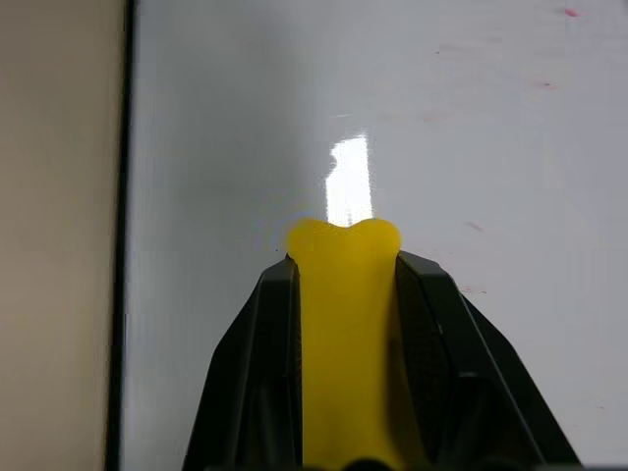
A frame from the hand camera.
Query: Order the spot at pixel (509, 373) and the spot at pixel (397, 156) by distance to the camera: which is closest?
Result: Should be the spot at pixel (509, 373).
Query: Order the spot at pixel (317, 179) and the spot at pixel (271, 300) by distance to the camera: which is closest?
Result: Should be the spot at pixel (271, 300).
Query: Tell me how far into the scene the spot at pixel (256, 126) sits, measured from the camera. Roughly is fine.
Result: Roughly 13 centimetres from the viewpoint.
Query: So how far away from us is the spot at pixel (180, 244) in this picture? Roughly is fine.
Result: Approximately 11 centimetres.
Query: I'd like the distance from the camera to the spot at pixel (361, 105). Roughly is fine.
Result: Roughly 13 centimetres from the viewpoint.
